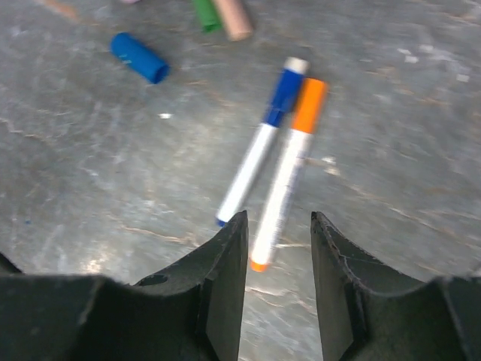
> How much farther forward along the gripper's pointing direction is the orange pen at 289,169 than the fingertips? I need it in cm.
roughly 5.0 centimetres
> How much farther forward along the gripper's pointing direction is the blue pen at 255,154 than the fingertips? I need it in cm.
roughly 5.7 centimetres
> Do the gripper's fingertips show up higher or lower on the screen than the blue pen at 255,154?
lower
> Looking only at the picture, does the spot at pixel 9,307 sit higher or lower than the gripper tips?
lower
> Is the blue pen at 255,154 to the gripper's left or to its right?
left
